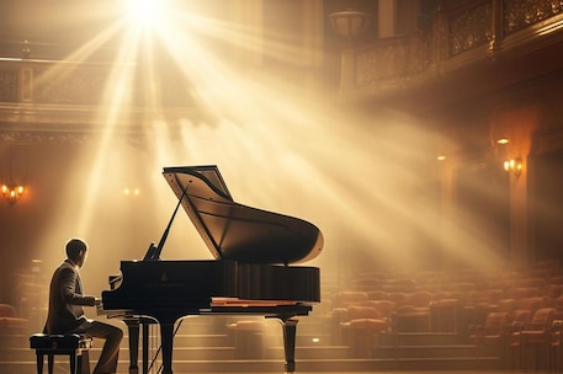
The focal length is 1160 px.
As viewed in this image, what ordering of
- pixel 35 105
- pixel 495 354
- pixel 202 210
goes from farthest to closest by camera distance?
pixel 35 105 > pixel 495 354 > pixel 202 210

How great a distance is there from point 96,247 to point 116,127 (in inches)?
91.6

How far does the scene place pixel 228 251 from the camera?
7.41m

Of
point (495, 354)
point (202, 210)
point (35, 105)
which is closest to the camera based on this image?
point (202, 210)

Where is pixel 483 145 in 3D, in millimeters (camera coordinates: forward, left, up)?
(16415, -2863, 585)

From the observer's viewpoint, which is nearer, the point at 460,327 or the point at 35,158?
the point at 460,327

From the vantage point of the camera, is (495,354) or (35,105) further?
(35,105)

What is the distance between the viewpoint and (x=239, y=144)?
695 inches

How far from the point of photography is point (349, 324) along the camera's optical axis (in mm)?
12276

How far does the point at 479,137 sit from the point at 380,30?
2.44 meters

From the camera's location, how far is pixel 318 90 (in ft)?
55.5

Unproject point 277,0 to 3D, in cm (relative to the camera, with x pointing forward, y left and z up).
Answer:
(1944, 6, 313)

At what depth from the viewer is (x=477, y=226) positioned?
16.9 meters

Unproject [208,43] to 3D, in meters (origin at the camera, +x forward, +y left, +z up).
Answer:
(18.53, 1.16, 2.30)

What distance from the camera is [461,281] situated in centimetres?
1466

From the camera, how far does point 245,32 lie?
18.6 meters

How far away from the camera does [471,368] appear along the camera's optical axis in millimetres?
11739

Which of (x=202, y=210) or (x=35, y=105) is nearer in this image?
(x=202, y=210)

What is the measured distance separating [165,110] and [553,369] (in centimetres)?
760

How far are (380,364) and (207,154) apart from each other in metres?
6.78

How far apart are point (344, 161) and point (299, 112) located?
146cm

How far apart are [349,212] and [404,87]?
3175 millimetres

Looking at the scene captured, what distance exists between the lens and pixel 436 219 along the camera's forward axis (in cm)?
1773
